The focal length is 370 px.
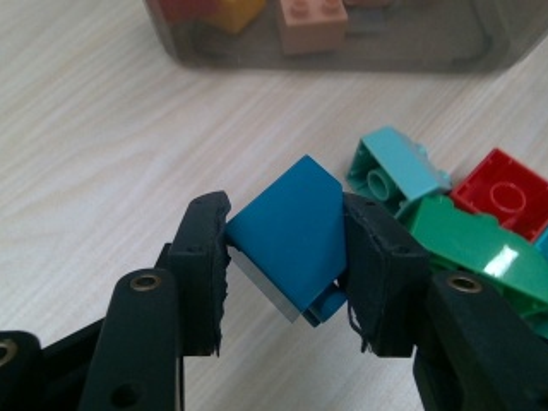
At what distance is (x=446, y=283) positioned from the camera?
0.072m

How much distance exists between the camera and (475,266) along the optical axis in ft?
0.412

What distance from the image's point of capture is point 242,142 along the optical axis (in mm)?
184

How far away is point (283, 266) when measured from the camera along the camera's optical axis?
97 mm

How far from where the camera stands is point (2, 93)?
7.72 inches

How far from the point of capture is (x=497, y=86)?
0.203m

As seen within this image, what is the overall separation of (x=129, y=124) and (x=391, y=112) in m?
0.135

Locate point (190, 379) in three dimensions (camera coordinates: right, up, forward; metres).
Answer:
(-0.031, -0.065, 0.136)

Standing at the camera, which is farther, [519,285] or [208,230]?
[519,285]

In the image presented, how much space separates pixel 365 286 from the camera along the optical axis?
0.086 meters

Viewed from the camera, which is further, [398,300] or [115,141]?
[115,141]

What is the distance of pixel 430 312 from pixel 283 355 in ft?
0.270

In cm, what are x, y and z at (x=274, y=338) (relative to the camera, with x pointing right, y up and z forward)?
(0.0, -5.1, 14.4)

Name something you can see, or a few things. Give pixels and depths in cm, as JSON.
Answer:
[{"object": "tilted blue brick", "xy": [290, 240], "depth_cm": 10.1}]

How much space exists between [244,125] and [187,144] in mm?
30

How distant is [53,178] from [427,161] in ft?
0.555

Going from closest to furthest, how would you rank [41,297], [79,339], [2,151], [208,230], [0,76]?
[79,339], [208,230], [41,297], [2,151], [0,76]

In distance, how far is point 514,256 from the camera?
12.8cm
